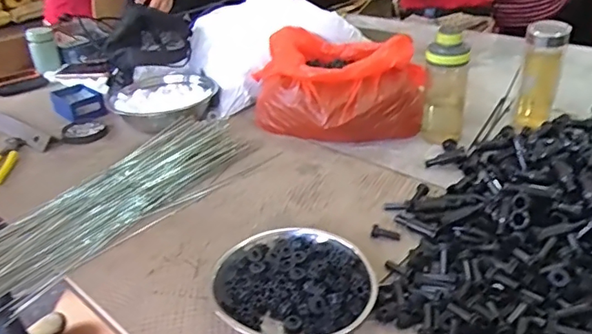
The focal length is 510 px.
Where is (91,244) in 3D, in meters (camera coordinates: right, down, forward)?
(-0.288, 0.109, 0.707)

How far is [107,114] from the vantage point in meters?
1.110

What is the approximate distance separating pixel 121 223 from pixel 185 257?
0.133m

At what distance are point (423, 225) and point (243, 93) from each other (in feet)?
1.715

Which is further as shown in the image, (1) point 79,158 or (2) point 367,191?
(1) point 79,158

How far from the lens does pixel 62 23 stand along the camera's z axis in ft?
4.932

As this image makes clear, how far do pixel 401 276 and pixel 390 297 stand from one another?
4.1cm

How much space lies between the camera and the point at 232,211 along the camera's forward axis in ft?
2.501

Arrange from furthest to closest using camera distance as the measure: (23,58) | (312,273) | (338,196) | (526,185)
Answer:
(23,58) → (338,196) → (526,185) → (312,273)

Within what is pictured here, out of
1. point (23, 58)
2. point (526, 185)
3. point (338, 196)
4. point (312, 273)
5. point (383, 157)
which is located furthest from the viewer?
point (23, 58)

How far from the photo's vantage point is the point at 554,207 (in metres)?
0.634

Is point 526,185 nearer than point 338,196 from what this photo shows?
Yes

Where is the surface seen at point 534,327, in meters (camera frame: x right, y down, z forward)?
(0.233, 0.157, 0.504)

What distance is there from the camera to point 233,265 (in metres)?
0.624

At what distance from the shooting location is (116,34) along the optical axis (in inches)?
43.80

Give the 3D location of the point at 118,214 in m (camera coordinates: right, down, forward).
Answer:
(-0.266, 0.071, 0.751)

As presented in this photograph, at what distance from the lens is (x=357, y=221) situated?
0.726m

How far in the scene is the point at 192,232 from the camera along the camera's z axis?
72.3 centimetres

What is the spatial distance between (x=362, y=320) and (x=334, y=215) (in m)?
0.222

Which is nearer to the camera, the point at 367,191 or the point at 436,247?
the point at 436,247

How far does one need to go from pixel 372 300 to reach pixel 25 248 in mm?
480

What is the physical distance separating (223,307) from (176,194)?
0.900 ft

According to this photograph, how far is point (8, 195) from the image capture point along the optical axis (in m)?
0.909
